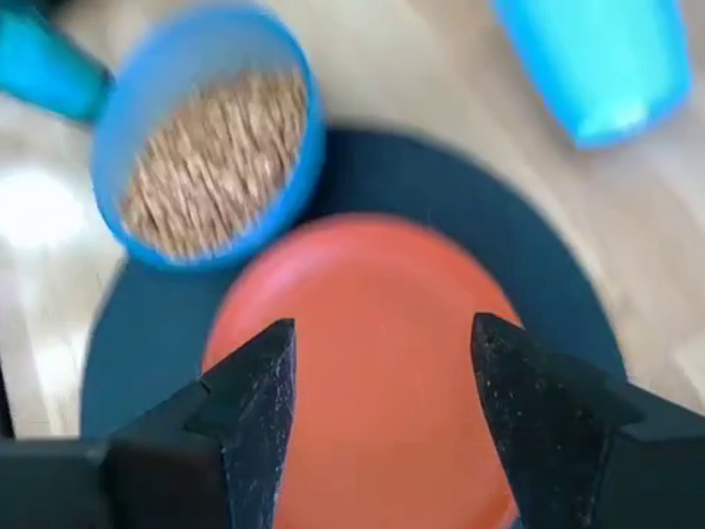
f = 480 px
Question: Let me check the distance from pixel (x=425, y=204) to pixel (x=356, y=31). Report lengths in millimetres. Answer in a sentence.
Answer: Measured point to point, pixel (x=425, y=204) and pixel (x=356, y=31) are 146 millimetres apart.

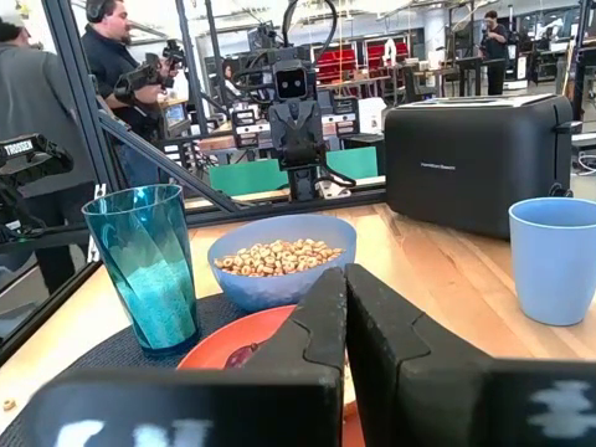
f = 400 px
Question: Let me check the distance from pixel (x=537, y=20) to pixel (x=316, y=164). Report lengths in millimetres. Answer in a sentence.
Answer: Measured point to point, pixel (x=537, y=20) and pixel (x=316, y=164) are 4889 millimetres apart.

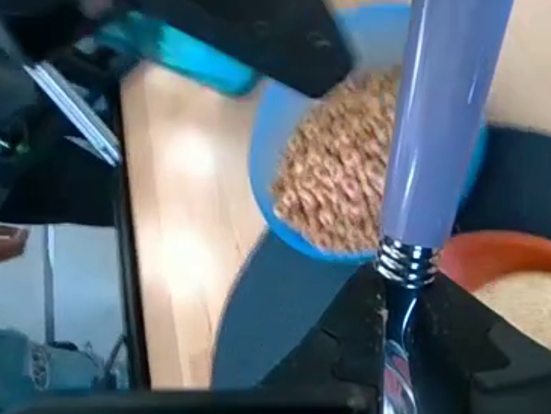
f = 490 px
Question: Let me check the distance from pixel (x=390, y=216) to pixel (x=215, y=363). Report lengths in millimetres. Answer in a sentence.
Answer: Measured point to point, pixel (x=390, y=216) and pixel (x=215, y=363) are 376 millimetres apart.

